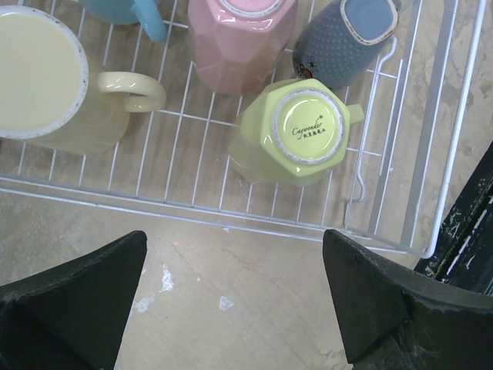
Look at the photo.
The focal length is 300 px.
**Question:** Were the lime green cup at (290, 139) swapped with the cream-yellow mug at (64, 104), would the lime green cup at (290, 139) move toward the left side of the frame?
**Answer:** yes

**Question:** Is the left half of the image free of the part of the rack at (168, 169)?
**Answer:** no

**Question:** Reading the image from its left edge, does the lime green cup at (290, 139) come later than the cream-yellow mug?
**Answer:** yes

